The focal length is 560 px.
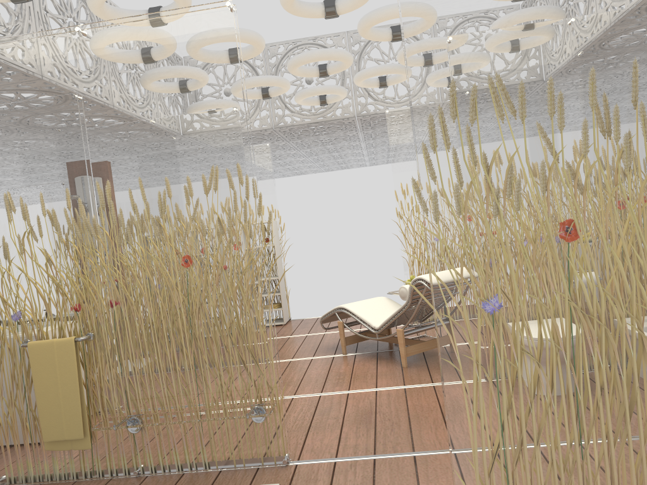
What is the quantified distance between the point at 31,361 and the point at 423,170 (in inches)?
102

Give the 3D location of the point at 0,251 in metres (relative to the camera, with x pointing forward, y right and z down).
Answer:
(3.27, -1.88, 0.05)

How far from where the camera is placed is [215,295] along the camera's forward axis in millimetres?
3143

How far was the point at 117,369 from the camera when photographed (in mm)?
3222

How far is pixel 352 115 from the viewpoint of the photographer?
8.05 meters

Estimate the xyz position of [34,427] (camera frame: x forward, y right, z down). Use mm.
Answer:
(3288, -1696, 1088)

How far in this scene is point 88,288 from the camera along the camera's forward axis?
3219mm

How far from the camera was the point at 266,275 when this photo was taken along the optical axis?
3.18 meters

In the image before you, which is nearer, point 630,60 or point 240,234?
point 630,60

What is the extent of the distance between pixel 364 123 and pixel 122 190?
19.1 feet

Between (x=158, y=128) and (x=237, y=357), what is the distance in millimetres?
1360

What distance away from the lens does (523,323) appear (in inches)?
69.2

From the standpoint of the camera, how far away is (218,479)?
3092 mm

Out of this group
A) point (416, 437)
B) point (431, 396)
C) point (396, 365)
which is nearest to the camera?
point (416, 437)

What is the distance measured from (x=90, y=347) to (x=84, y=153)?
112cm

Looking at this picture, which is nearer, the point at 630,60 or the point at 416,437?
the point at 630,60

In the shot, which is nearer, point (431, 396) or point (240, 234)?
point (240, 234)

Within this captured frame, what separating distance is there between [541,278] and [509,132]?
0.46 meters

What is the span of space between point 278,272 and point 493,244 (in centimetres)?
619

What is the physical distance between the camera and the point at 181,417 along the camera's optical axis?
300cm

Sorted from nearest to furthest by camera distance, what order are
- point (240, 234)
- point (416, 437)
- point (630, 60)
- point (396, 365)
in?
point (630, 60)
point (240, 234)
point (416, 437)
point (396, 365)

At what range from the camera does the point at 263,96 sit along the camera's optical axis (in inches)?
275

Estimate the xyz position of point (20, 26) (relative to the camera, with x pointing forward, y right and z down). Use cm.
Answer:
(439, -237, -169)
